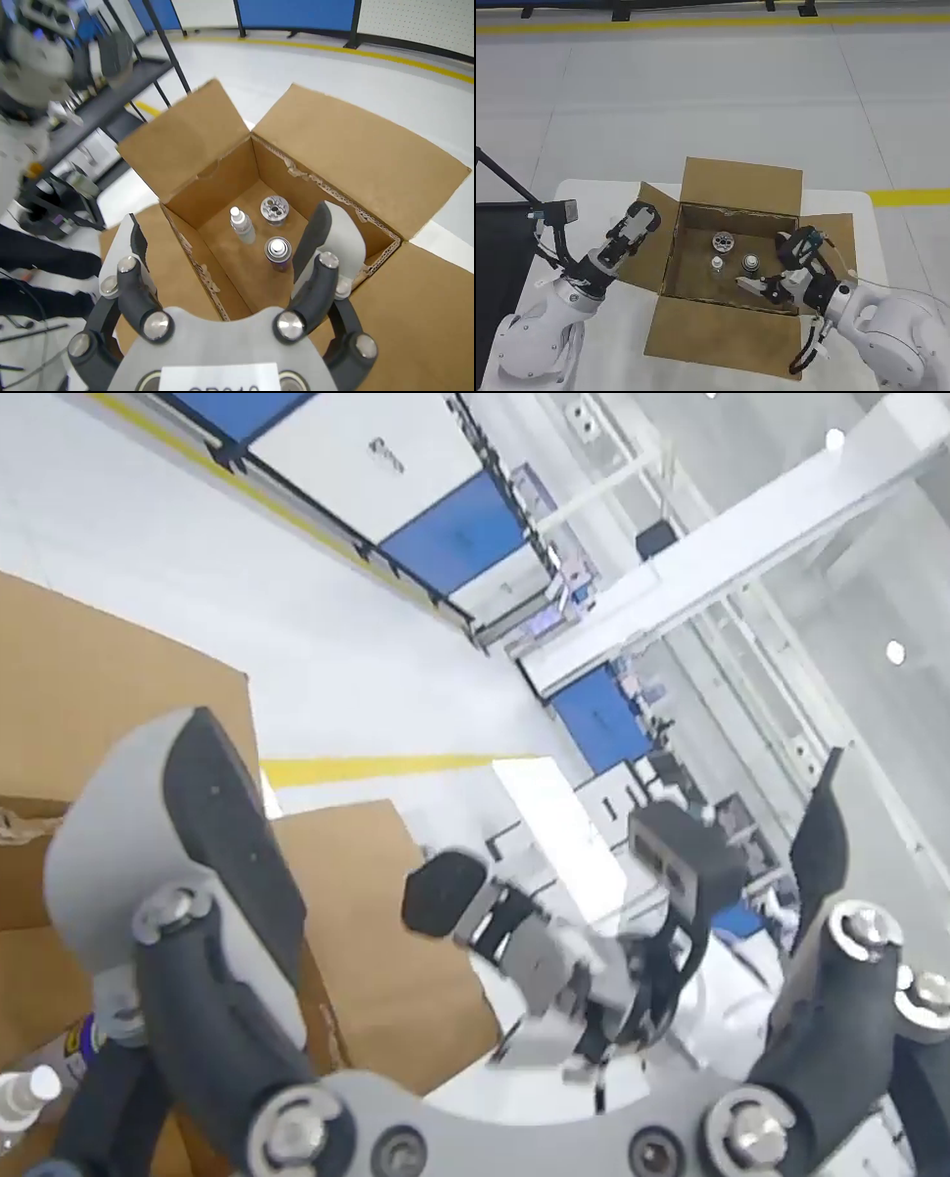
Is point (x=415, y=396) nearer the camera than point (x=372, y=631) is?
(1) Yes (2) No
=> 1
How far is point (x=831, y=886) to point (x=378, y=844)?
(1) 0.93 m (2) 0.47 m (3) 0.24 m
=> 2
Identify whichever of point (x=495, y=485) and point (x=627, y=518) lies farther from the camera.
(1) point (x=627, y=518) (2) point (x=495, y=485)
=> 1
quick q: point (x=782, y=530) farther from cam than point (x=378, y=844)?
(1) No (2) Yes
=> 2
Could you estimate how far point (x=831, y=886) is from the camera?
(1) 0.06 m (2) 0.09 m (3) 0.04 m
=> 2
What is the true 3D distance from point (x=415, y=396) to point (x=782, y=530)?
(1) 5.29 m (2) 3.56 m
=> 2
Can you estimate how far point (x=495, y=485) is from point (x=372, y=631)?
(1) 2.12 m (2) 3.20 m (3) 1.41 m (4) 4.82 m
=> 3
